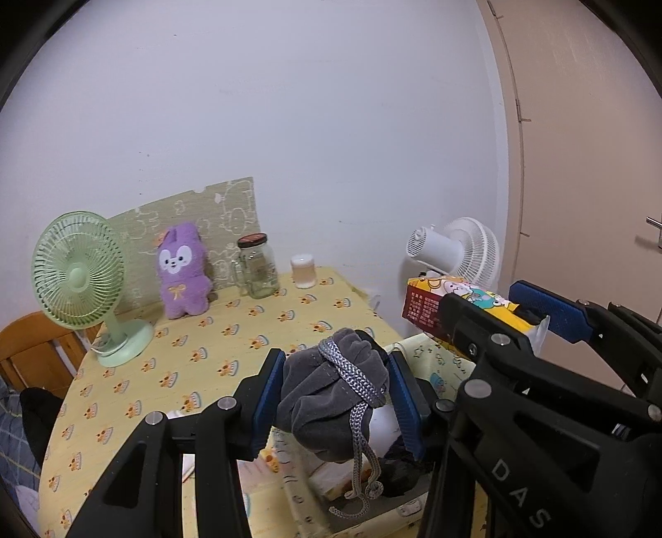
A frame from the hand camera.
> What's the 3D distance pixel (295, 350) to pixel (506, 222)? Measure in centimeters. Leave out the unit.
109.2
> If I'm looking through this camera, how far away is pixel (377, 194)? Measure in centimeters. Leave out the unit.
72.9
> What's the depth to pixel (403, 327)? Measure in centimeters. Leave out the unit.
99.3
